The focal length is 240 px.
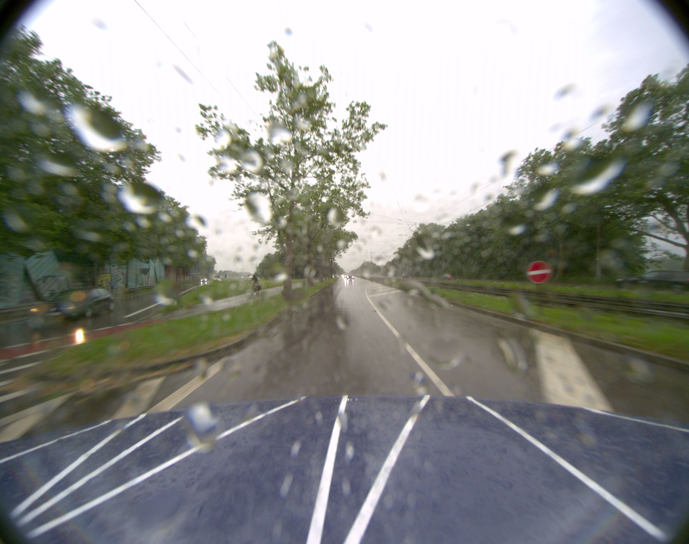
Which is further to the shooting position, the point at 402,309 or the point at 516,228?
the point at 516,228

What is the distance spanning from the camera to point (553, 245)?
1290 inches

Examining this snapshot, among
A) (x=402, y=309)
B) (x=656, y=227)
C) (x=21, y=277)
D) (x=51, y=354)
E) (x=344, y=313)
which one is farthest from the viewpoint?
(x=656, y=227)

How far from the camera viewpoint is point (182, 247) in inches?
1872

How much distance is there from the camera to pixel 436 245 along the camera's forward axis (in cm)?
7919

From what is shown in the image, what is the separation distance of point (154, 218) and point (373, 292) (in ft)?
162

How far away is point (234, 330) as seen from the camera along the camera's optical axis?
6.70 meters

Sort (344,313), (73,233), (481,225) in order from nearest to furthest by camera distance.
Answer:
(344,313)
(73,233)
(481,225)

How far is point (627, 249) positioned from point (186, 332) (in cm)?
4311

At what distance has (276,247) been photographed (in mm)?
34359

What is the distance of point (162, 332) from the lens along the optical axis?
7584mm

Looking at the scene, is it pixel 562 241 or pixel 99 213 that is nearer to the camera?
pixel 99 213

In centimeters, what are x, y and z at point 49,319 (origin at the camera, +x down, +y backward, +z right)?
(198, -1072, -1315)

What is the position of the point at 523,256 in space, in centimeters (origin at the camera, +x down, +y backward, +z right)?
(-292, -3831, 2819)

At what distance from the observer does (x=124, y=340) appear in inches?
262

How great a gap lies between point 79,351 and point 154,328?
284 cm

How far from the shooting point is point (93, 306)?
12.2 metres

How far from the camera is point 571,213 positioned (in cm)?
2270

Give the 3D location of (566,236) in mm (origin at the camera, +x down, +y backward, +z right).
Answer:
(-4844, -30793, 28029)

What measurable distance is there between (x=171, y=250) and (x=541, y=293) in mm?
54901

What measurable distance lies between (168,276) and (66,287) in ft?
118

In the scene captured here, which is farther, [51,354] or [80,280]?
[80,280]

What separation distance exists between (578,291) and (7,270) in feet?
105
